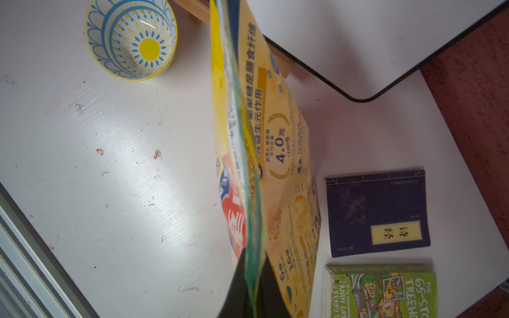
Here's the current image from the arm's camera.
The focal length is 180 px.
Query: Taking the dark blue book as the fixed target, in which direction, right or left, must the bowl seen at (129, 29) travel within the frame?
Result: right
Query: On screen, must the dark blue book move down or up to reach the bowl seen at (129, 29)?
Result: up
